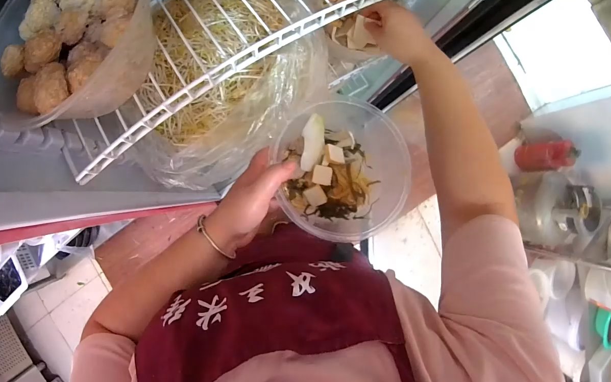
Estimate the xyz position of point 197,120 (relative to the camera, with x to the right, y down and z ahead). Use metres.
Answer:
(-0.163, -0.109, 0.451)

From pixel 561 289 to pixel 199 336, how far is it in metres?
1.967

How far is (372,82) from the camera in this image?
807mm

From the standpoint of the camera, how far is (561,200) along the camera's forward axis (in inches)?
38.62

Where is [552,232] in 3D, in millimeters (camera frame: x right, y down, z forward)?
(1055, 146, 1030)

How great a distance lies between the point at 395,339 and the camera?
0.214 meters

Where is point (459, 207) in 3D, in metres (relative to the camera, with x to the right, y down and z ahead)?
(0.167, 0.016, 0.313)

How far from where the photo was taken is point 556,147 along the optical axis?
1366 millimetres

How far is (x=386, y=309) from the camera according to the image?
24.3 cm

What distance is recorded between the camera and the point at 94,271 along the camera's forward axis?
1330 millimetres

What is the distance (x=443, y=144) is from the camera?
0.340 meters

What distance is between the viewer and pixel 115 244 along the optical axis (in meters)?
1.294

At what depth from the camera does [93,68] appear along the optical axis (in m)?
0.158
